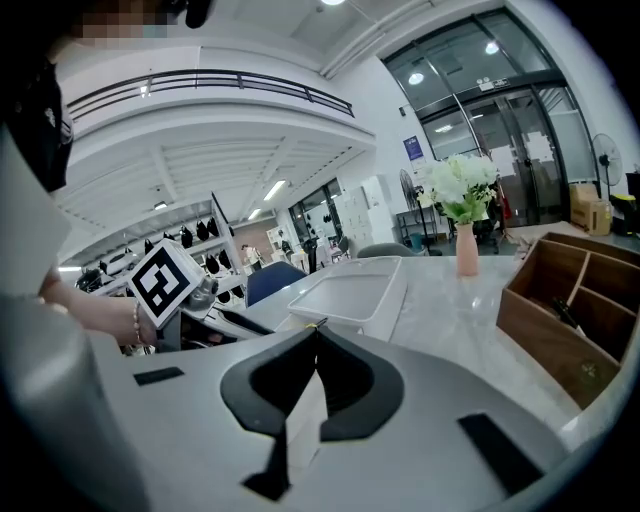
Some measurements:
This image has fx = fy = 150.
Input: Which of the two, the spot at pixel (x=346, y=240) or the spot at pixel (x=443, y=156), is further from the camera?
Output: spot at pixel (x=346, y=240)
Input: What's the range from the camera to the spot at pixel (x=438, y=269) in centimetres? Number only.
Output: 38.7
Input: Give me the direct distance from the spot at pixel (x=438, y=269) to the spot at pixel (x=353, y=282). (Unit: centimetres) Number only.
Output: 28.6
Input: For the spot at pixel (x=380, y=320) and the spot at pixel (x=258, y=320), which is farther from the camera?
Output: spot at pixel (x=258, y=320)
